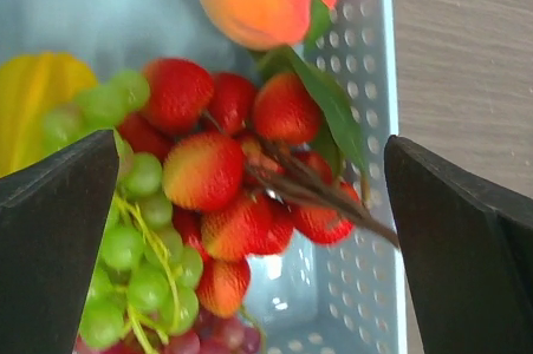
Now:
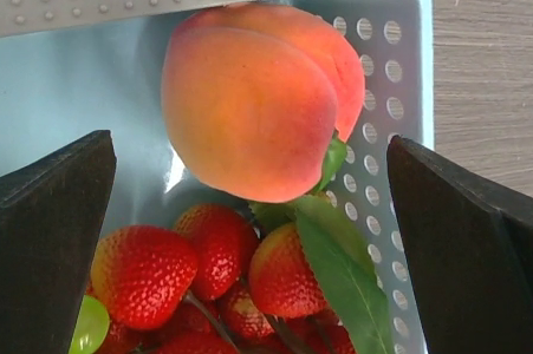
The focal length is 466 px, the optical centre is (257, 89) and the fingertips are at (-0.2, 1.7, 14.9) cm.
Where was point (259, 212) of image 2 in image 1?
[263, 67]
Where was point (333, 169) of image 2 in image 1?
[320, 27]
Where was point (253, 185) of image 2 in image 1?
[259, 28]
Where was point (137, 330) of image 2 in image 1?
[167, 132]
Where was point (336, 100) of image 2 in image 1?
out of view
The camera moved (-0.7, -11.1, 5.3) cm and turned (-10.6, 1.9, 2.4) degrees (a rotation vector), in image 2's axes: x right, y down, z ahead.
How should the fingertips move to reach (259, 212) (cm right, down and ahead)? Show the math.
Match in image 1: (263, 67)
Lens distortion: small
Corrected for the turn = (263, 67) rotated by (10.6, -1.9, -2.4) degrees = (245, -21)
Shift in y = -21 - 212 = -233 px
Pixels from centre = -21 - 89 = -110 px
Depth = (focal length * move down - pixels from centre * move ahead) / shift = (466 * (-11.1) - (-110) * 5.3) / (-233) = (-5172.6 - (-583)) / (-233) = -4589.6 / (-233) = 19.7 cm
Right of the camera = (x - centre x) * depth / focal length = (259 - 257) * 19.7 / 466 = 0.1 cm
Down from the camera = (y - centre y) * depth / focal length = (212 - 89) * 19.7 / 466 = 5.2 cm
From the fingertips = (right, down, depth) - fingertips = (0.1, 5.2, 19.7) - (-0.2, 1.7, 14.9) = (0.3, 3.5, 4.8) cm
Would closing now pinch that exact spot? no
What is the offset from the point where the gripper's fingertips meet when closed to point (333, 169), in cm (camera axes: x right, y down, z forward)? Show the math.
Match in image 1: (320, 27)
Lens distortion: small
Corrected for the turn = (320, 27) rotated by (10.6, -1.9, -2.4) degrees = (302, -66)
Shift in y = -66 - 169 = -235 px
Pixels from centre = -66 - 89 = -155 px
Depth = (focal length * move down - pixels from centre * move ahead) / shift = (466 * (-11.1) - (-155) * 5.3) / (-235) = (-5172.6 - (-821.5)) / (-235) = -4351.1 / (-235) = 18.5 cm
Right of the camera = (x - centre x) * depth / focal length = (333 - 257) * 18.5 / 466 = 3.0 cm
Down from the camera = (y - centre y) * depth / focal length = (169 - 89) * 18.5 / 466 = 3.2 cm
From the fingertips = (right, down, depth) - fingertips = (3.0, 3.2, 18.5) - (-0.2, 1.7, 14.9) = (3.2, 1.5, 3.6) cm
Would closing now pinch that exact spot? no
